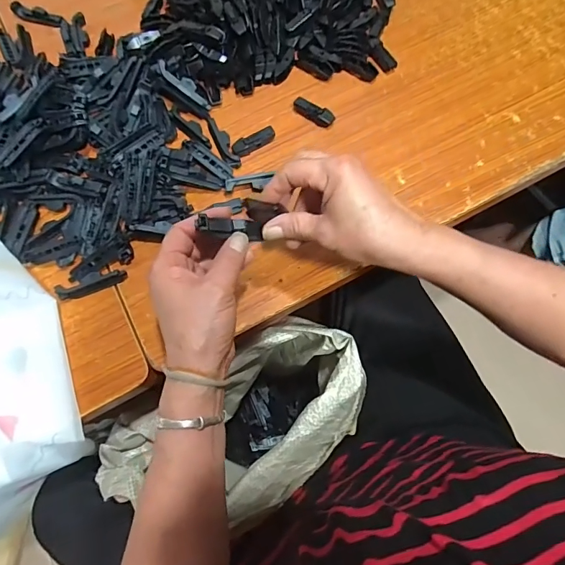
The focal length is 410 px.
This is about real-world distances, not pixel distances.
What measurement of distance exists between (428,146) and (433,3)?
21.9cm

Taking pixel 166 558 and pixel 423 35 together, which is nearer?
pixel 166 558

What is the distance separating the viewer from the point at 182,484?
288 millimetres

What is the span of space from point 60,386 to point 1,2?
0.555 m

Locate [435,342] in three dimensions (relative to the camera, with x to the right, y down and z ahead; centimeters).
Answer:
(19.2, 7.5, 51.1)

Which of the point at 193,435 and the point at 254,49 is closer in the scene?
the point at 193,435

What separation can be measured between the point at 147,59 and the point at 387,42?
30.2 cm

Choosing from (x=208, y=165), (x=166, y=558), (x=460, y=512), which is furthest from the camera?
(x=208, y=165)

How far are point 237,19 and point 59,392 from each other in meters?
0.468

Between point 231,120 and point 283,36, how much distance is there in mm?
128

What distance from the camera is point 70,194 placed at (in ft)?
1.482

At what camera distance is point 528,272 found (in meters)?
0.300

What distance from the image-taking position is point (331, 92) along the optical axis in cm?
50.2

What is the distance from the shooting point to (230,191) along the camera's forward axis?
0.463m

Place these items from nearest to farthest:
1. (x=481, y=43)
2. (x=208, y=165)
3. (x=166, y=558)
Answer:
(x=166, y=558) → (x=208, y=165) → (x=481, y=43)

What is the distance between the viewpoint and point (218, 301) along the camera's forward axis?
1.011ft

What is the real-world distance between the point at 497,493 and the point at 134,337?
13.43 inches

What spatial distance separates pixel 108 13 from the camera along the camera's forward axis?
56.7cm

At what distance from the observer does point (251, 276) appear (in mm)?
439

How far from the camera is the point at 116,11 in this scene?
0.571 m

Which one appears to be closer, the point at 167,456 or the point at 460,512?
the point at 460,512

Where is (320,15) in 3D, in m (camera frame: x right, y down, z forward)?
(0.048, -0.331, 0.505)

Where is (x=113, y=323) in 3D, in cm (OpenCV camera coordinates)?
(-17.7, 4.3, 42.9)
